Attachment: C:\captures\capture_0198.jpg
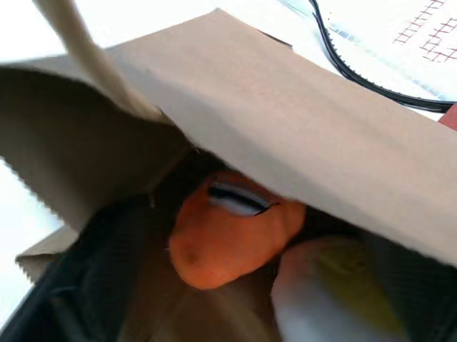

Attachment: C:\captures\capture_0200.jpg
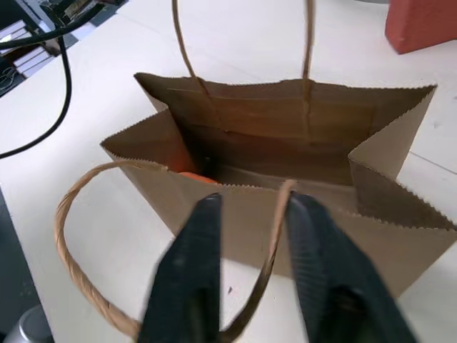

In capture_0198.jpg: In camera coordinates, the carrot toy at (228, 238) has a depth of 0.116 m.
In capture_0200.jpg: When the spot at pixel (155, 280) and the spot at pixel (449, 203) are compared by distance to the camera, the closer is the spot at pixel (155, 280).
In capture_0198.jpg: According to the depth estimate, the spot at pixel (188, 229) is 0.121 m from the camera.
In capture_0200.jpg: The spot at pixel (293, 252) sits 0.083 m from the camera.
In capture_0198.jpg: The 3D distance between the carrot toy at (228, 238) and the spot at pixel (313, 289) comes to 0.038 m.
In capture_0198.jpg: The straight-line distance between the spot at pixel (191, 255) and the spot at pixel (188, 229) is 0.011 m.
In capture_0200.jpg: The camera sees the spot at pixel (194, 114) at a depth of 0.269 m.
